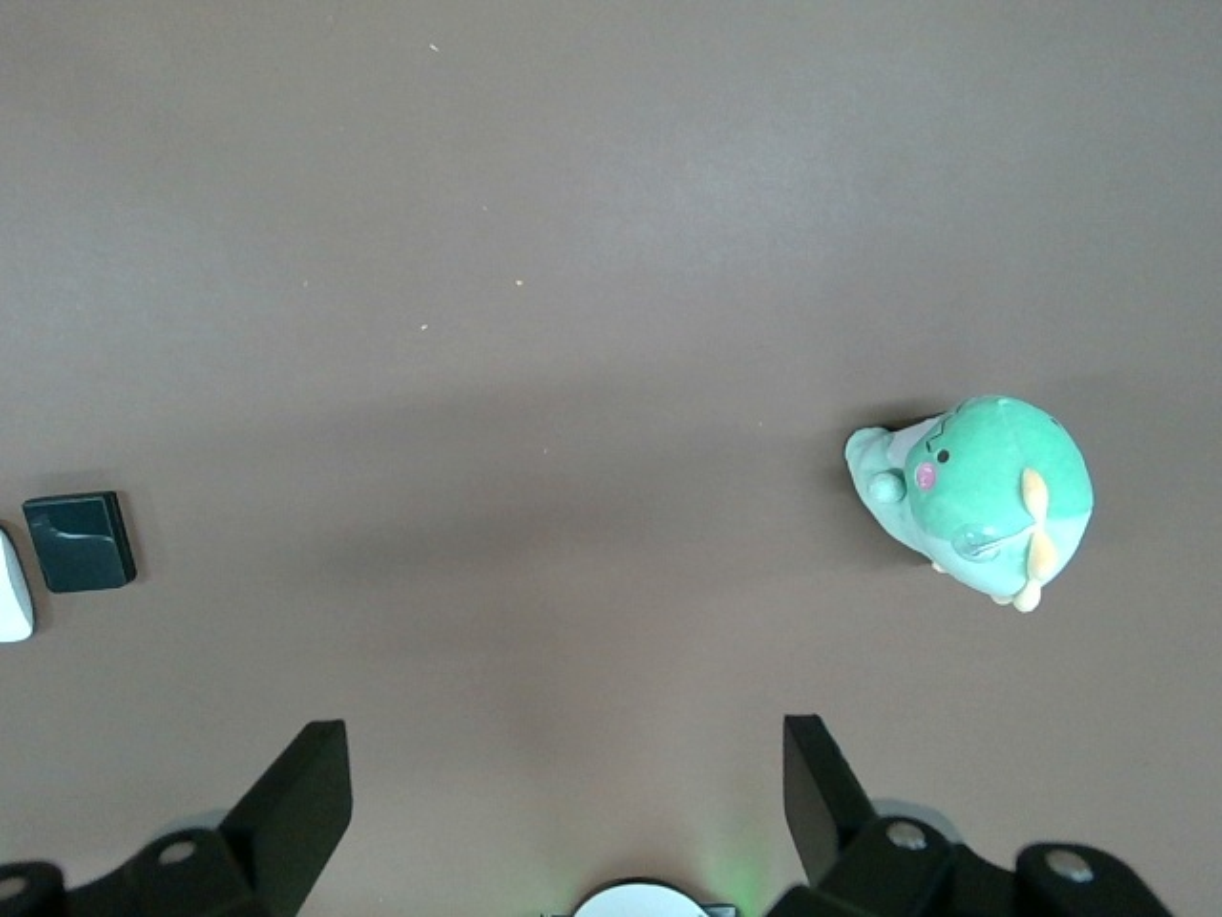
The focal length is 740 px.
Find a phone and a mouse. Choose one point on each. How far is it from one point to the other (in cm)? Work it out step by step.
Phone: pixel (77, 543), depth ≈ 61.7 cm
Mouse: pixel (10, 581), depth ≈ 62.1 cm
Difference in the image plane ≈ 6.8 cm
Depth difference = 62.1 - 61.7 = 0.4 cm
Straight-line distance = sqrt(difference in the image plane^2 + depth difference^2) = sqrt(6.8^2 + 0.4^2) = 6.8 cm
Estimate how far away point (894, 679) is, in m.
0.64
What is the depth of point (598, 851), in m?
0.70
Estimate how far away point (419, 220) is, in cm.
56.0
